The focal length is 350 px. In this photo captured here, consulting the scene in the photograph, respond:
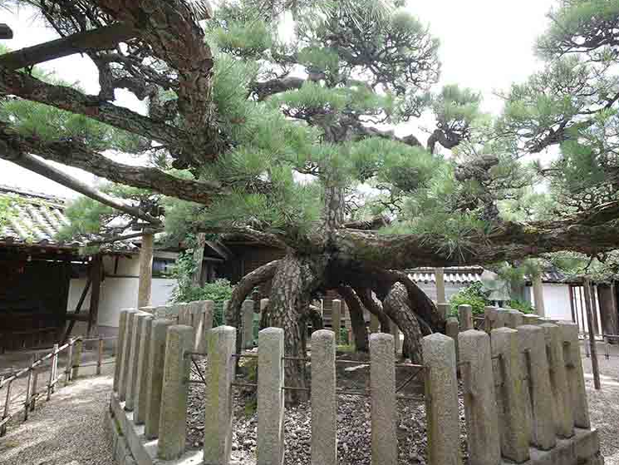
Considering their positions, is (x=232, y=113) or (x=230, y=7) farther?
(x=230, y=7)

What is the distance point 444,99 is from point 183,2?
399cm

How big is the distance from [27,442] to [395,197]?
200 inches

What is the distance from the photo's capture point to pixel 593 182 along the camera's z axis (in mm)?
2459

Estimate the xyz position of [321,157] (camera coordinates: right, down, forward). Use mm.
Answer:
(121, -770, 3553)

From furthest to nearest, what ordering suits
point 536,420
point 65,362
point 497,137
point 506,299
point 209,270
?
1. point 209,270
2. point 506,299
3. point 65,362
4. point 497,137
5. point 536,420

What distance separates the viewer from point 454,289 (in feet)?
40.3

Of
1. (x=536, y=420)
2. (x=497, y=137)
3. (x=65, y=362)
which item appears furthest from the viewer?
(x=65, y=362)

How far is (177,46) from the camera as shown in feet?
6.02

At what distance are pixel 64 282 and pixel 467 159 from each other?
9798mm

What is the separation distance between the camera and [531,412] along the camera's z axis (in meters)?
2.57

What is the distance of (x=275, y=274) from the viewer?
168 inches

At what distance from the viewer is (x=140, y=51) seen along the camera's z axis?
2.58 metres

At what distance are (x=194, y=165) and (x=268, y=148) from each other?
30.0 inches

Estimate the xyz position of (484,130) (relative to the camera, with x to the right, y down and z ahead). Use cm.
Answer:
(162, -95, 318)

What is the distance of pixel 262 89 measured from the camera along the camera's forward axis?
487 cm

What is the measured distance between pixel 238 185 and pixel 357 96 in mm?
2534

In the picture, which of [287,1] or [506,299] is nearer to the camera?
[287,1]

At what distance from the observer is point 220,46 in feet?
12.2

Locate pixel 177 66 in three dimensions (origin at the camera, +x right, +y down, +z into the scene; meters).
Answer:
(-0.76, -0.95, 1.99)

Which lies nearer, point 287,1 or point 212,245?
point 287,1

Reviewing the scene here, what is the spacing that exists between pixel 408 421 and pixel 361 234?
6.80 ft

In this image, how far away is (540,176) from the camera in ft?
10.6
